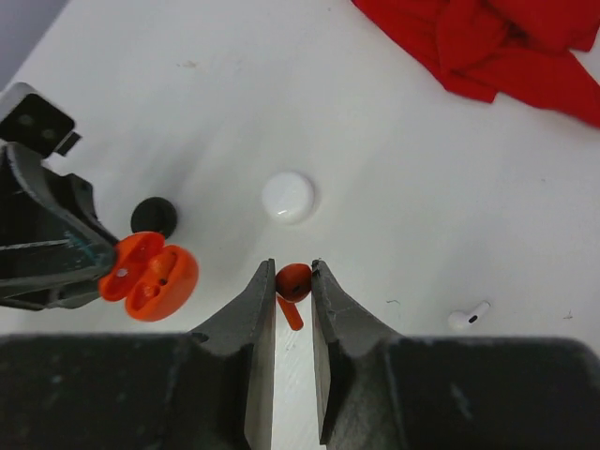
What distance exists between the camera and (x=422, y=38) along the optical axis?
0.339 meters

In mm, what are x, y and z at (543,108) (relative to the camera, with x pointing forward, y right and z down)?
(307, 206, -100)

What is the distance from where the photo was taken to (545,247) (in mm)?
280

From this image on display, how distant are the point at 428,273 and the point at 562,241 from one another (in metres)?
0.102

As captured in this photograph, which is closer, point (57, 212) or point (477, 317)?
point (57, 212)

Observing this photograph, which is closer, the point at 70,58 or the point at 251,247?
the point at 251,247

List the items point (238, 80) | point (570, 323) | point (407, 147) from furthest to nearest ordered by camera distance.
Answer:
point (238, 80)
point (407, 147)
point (570, 323)

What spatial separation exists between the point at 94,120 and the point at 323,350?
0.480 meters

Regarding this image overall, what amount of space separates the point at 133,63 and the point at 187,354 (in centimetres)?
51.8

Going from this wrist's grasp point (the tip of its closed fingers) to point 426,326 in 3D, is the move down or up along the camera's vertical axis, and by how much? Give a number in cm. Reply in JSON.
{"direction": "down", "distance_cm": 6.2}

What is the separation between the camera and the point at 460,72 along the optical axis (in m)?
0.322

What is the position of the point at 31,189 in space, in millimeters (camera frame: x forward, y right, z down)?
(219, -162, -22)

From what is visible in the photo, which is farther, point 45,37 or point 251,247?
point 45,37

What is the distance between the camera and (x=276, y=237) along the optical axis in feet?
1.122

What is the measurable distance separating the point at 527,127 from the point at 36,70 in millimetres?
612

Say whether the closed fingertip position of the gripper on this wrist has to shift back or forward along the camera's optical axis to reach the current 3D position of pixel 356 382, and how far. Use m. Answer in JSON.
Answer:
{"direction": "back", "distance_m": 0.102}

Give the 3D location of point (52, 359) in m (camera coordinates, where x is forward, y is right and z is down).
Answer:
(0.032, -0.022, 0.012)

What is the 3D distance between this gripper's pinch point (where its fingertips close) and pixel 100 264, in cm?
11.8

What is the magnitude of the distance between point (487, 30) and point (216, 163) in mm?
275

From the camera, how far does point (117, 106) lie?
445mm

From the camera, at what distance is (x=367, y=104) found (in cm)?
35.5

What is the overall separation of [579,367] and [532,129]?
0.337m

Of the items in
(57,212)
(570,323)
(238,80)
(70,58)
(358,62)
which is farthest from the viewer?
(70,58)

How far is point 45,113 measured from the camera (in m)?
0.268

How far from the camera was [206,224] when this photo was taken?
1.201 ft

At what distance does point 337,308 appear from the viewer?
9.4 centimetres

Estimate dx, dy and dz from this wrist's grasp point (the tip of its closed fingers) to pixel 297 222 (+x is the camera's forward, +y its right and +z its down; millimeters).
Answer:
(191, 0, -20)
